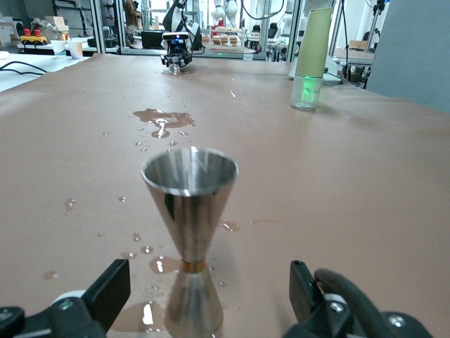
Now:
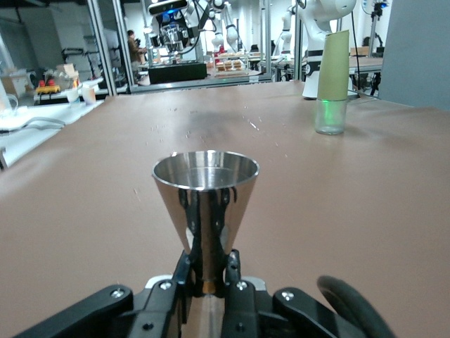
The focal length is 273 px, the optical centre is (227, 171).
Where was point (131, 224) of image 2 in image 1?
[95, 158]
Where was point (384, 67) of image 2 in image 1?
[375, 62]
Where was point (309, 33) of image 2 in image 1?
[302, 13]
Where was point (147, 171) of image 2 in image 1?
[120, 119]
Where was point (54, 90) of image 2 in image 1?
[40, 40]
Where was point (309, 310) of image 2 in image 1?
on the gripper
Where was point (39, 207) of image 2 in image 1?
[8, 136]
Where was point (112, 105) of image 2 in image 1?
[98, 61]
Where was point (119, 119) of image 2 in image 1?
[103, 74]
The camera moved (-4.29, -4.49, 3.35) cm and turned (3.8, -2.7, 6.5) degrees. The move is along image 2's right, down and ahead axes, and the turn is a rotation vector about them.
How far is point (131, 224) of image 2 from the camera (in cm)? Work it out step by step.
In image 1: (95, 158)
Lens distortion: small
Corrected for the turn = (95, 158) rotated by (-3.8, 2.7, -6.5) degrees = (111, 190)
Shift in y = 190 - 224 = -34 px
Pixels from centre = 190 - 171 = 19 px
Depth = (focal length * move down - pixels from centre * move ahead) / shift = (273 * (-4.49) - 19 * 3.35) / (-34) = (-1225.77 - 63.65) / (-34) = -1289.42 / (-34) = 37.9 cm
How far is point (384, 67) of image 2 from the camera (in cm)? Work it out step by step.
In image 1: (375, 62)
Lens distortion: small
Corrected for the turn = (375, 62) rotated by (-3.8, 2.7, -6.5) degrees = (375, 63)
Shift in x = 375 - 384 = -9 px, too small to triangulate
Estimated depth ≈ 182.1 cm
